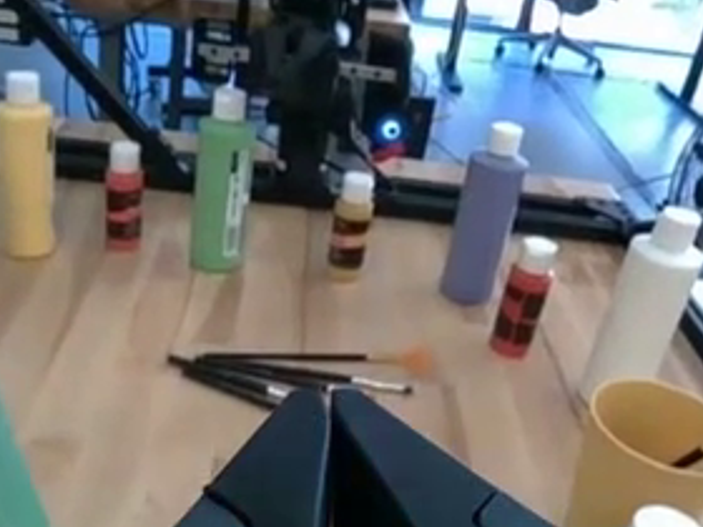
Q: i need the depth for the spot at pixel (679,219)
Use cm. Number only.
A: 58.1
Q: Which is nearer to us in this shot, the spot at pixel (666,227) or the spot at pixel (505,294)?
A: spot at pixel (666,227)
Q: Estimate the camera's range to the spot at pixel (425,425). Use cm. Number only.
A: 59.8
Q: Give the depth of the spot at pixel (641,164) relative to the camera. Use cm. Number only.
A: 365.5
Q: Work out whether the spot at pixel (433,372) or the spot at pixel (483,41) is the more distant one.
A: spot at pixel (483,41)
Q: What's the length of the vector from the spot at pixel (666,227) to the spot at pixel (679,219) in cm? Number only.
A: 0.9
